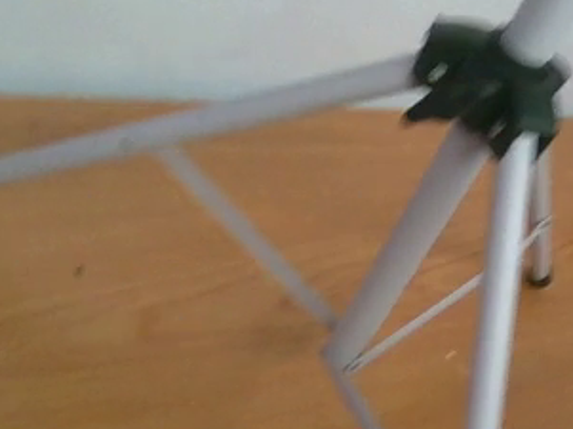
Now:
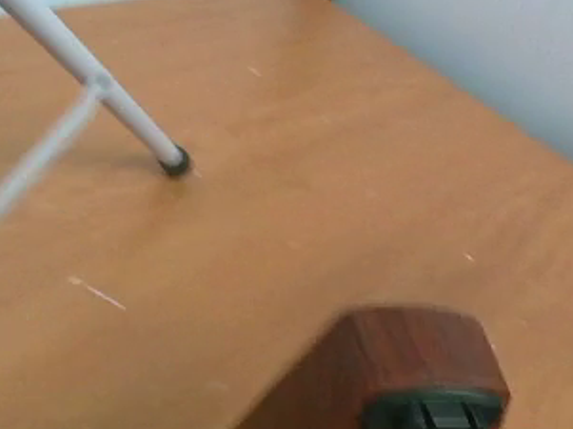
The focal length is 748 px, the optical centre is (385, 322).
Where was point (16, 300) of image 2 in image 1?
[407, 359]
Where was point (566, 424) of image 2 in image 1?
out of view
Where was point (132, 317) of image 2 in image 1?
hidden
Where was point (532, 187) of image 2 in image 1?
out of view
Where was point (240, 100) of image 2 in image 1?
out of view
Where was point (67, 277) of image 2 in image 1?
[444, 351]
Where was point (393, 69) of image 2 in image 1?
out of view
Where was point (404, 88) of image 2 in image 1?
out of view
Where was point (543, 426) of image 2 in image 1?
out of view
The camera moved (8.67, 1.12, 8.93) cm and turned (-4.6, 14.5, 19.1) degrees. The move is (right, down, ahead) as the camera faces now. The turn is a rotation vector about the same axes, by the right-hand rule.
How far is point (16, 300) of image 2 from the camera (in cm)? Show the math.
Match in image 1: (407, 359)
Lens distortion: small
Corrected for the turn = (407, 359) rotated by (4.6, -14.5, -19.1) degrees = (220, 322)
Parallax in x = 220 - 16 = 204 px
Pixels from centre = 220 - 385 = -165 px
Depth = (focal length × move right - pixels from centre × move ahead) / parallax = (748 × 8.67 - (-165) × 8.93) / 204 = (6485.16 - (-1473.45)) / 204 = 7958.61 / 204 = 39.0 cm
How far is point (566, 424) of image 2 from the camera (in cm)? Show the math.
Match in image 1: out of view, so can't triangulate
Estimated depth ≈ 47.1 cm
